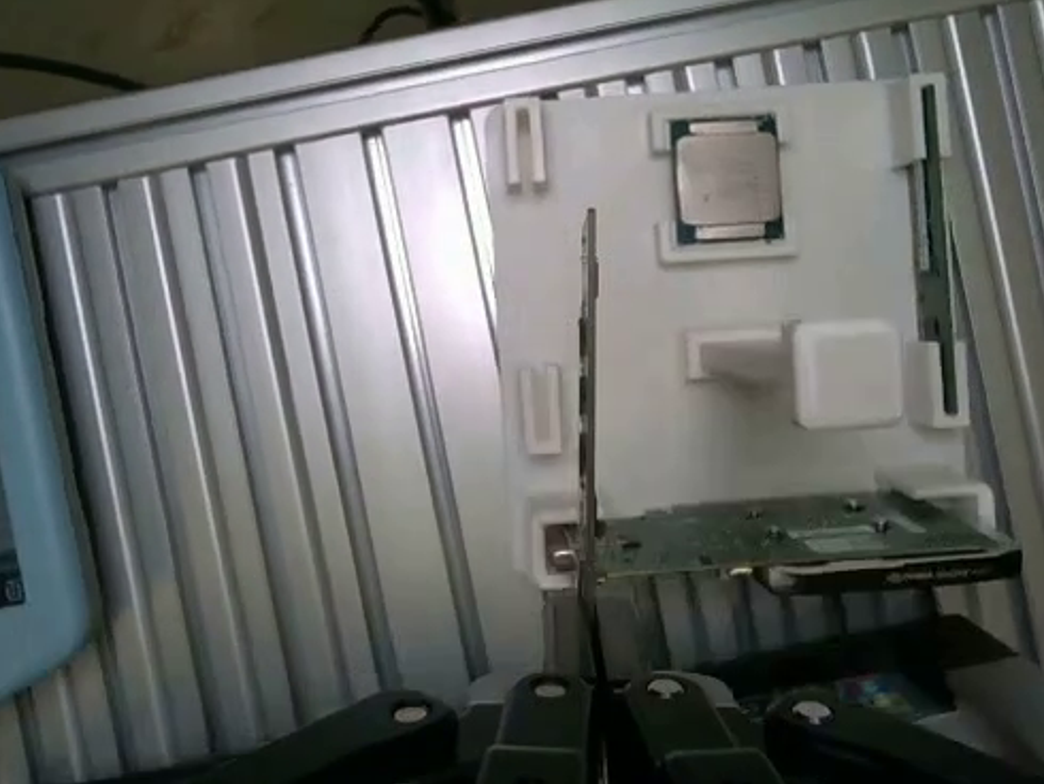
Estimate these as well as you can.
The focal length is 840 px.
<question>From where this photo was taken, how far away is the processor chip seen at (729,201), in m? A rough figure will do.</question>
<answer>0.35 m.</answer>
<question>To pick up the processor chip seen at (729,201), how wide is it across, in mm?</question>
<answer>43 mm.</answer>
